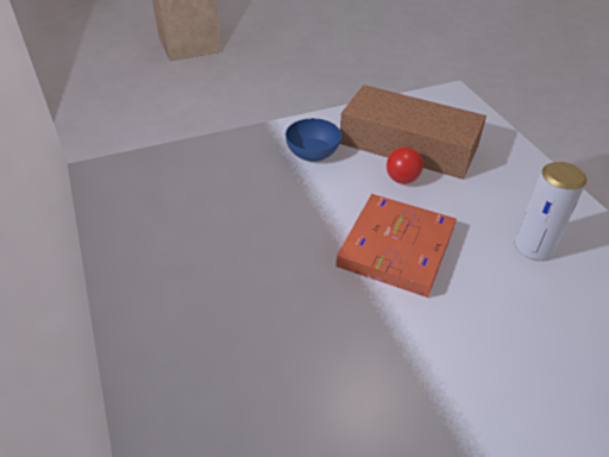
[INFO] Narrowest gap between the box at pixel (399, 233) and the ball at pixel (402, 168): 4.8 cm
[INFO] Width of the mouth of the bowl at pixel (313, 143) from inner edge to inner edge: 8.8 cm
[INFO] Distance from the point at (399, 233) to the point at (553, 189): 20.1 cm
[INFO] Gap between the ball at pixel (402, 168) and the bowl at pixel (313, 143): 8.3 cm
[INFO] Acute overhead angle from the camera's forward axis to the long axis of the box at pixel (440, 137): 65 deg
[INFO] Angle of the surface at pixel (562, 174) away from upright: 90 deg
